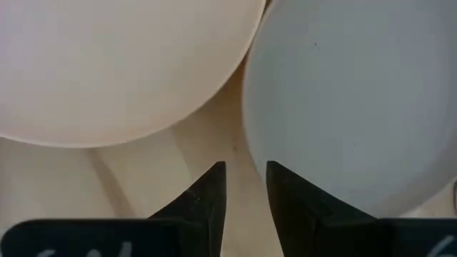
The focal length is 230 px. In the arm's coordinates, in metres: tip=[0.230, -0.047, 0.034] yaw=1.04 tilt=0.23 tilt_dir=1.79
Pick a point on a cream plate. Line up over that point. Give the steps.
Cream plate: pixel (107, 64)
Spot straight below the gripper: (232, 143)
Gap right in the picture ≈ -0.072 m
Gap up in the picture ≈ 0.049 m
Picture right, in the arm's axes = (cos(yaw), sin(yaw)) = (cos(1.04), sin(1.04)) = (0.506, 0.862)
Picture up, in the arm's axes = (-sin(yaw), cos(yaw)) = (-0.862, 0.506)
Move = gap right * picture right + gap up * picture up = -0.072 * (0.506, 0.862) + 0.049 * (-0.862, 0.506) = (-0.079, -0.037) m
Goal = tip + move = (0.230, -0.047) + (-0.079, -0.037) = (0.151, -0.084) m
Length of the move = sqrt((-0.079)^2 + (-0.037)^2) = 0.087 m
Lined up already (within 0.02 m)? 0.087 >= 0.02, so no
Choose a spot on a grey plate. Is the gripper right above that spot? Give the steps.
Grey plate: pixel (357, 100)
Spot straight below the gripper: (232, 143)
Gap right in the picture ≈ 0.089 m
Gap up in the picture ≈ 0.028 m
Picture right, in the arm's axes = (cos(yaw), sin(yaw)) = (cos(1.04), sin(1.04)) = (0.506, 0.862)
Picture up, in the arm's axes = (-sin(yaw), cos(yaw)) = (-0.862, 0.506)
Move = gap right * picture right + gap up * picture up = 0.089 * (0.506, 0.862) + 0.028 * (-0.862, 0.506) = (0.021, 0.091) m
Goal = tip + move = (0.230, -0.047) + (0.021, 0.091) = (0.251, 0.044) m
Length of the move = sqrt(0.021^2 + 0.091^2) = 0.093 m
Lined up (within 0.02 m)? 0.093 >= 0.02, so no
